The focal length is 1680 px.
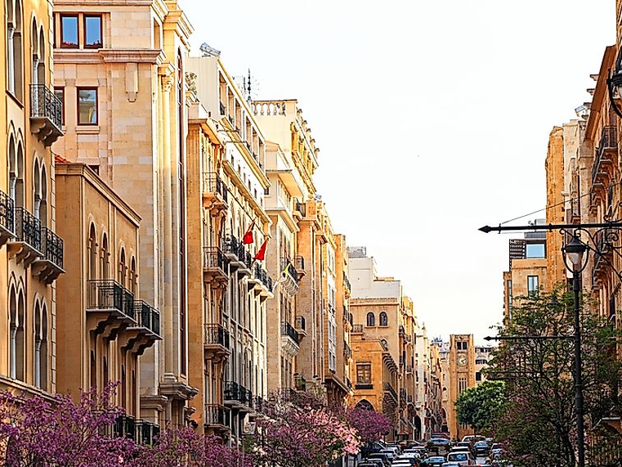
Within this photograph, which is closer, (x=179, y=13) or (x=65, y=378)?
(x=65, y=378)

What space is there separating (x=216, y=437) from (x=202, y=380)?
29.3ft

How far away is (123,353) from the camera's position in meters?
57.0

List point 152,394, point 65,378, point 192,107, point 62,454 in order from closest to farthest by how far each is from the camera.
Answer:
point 62,454, point 65,378, point 152,394, point 192,107

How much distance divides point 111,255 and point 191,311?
73.3 ft

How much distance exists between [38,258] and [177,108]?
1002 inches

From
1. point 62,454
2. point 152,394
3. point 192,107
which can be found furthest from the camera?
point 192,107

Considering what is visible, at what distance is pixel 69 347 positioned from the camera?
49.6 meters

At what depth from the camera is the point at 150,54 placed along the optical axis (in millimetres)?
63936

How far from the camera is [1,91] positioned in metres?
41.0

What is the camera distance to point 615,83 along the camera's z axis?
23.1 m

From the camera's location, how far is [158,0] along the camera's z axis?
65394 millimetres

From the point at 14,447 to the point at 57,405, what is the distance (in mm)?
3399

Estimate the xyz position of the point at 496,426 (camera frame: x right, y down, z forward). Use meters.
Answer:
(7.01, 7.29, 63.18)

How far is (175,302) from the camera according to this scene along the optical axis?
223ft

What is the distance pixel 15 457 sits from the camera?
37.9 m

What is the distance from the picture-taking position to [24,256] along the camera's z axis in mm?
42629

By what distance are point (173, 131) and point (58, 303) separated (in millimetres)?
18814

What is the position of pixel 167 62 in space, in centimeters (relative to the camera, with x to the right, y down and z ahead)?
(-560, -669, 6592)

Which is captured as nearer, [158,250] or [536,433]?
[536,433]

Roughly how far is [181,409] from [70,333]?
19165 millimetres

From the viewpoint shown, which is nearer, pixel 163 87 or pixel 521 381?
pixel 521 381

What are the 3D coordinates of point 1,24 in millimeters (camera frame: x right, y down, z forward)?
(-7530, -5067, 41071)
